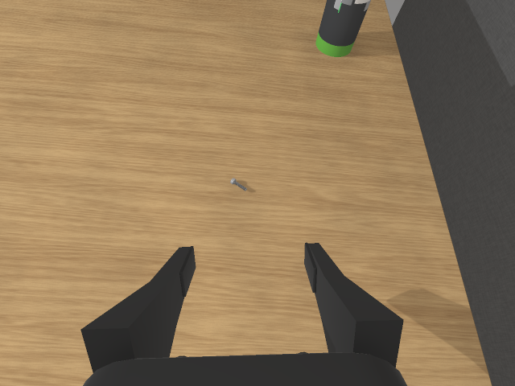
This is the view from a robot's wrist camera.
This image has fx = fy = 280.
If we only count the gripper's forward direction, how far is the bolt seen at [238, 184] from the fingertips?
10.8 centimetres

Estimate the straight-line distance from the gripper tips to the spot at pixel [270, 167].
13.1 centimetres

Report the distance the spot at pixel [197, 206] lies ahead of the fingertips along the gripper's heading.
9.4 centimetres

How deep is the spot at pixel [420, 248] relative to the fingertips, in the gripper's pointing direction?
7.6 centimetres

